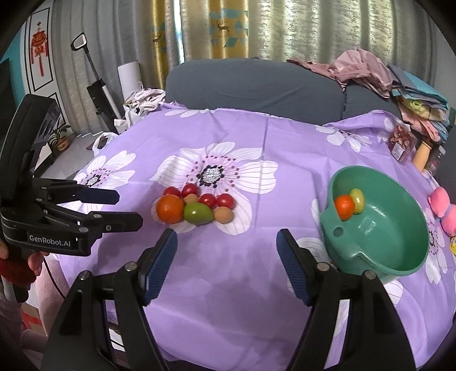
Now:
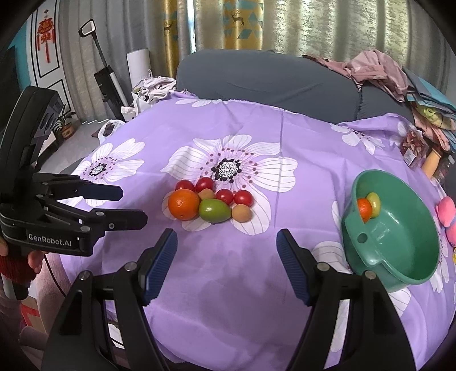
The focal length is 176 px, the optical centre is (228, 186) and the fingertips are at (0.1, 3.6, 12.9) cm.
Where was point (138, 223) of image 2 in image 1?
[134, 225]
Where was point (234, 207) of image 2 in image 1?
[217, 209]
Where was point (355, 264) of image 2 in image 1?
[337, 259]
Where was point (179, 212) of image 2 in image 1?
[166, 216]
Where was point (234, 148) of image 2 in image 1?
[218, 155]
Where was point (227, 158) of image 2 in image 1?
[211, 164]
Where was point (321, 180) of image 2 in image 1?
[301, 180]
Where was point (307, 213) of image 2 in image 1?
[287, 211]
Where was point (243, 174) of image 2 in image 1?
[226, 179]
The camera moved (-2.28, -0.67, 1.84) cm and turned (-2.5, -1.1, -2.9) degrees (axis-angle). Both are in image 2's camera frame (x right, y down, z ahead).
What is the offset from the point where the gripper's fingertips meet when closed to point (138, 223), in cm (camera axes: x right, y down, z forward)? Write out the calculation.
Match in image 1: (134, 225)
Lens distortion: too large to triangulate
Depth ~ 13.7 cm
Right of the camera ~ -7.9 cm
Down from the camera ~ 3.2 cm
From the fingertips = (right, down, depth) - fingertips = (-7.9, 3.2, 13.7) - (0.1, 3.6, 12.9) = (-8.0, -0.4, 0.8) cm
If I closed now, would that point be between the fingertips? no
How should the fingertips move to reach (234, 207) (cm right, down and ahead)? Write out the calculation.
Match in image 1: (217, 209)
Lens distortion: small
Corrected for the turn = (217, 209) rotated by (2.5, 1.1, 2.9) degrees = (219, 201)
Disparity in x = 219 - 234 = -15 px
Pixels from centre = 219 - 228 = -9 px
Depth = (focal length * move right - pixels from centre * move ahead) / disparity = (176 * (-2.28) - (-9) * 1.84) / (-15) = (-401.28 - (-16.56)) / (-15) = -384.72 / (-15) = 25.6 cm
Right of the camera = (x - centre x) * depth / focal length = (234 - 228) * 25.6 / 176 = 0.9 cm
Down from the camera = (y - centre y) * depth / focal length = (207 - 186) * 25.6 / 176 = 3.1 cm
From the fingertips = (right, down, depth) - fingertips = (0.9, 3.1, 25.6) - (0.1, 3.6, 12.9) = (0.8, -0.5, 12.7) cm
If I closed now, would that point be between the fingertips? no
